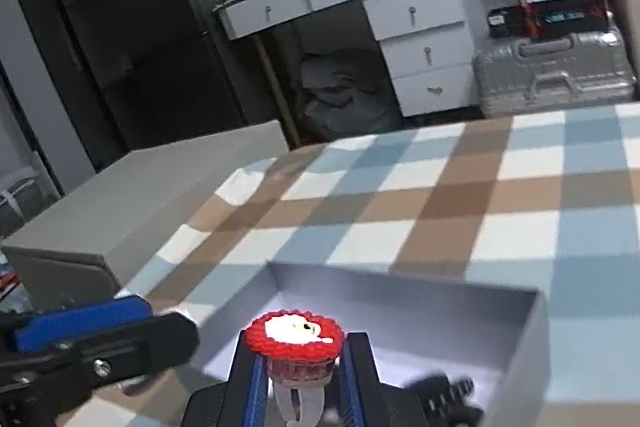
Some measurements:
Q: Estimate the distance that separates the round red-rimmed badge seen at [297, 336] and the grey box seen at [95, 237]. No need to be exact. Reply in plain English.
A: Close to 53 centimeters.
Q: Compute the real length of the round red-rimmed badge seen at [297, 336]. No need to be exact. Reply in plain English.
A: That's around 2 centimeters.
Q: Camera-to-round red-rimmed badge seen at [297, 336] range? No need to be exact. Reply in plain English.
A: Approximately 11 centimeters.
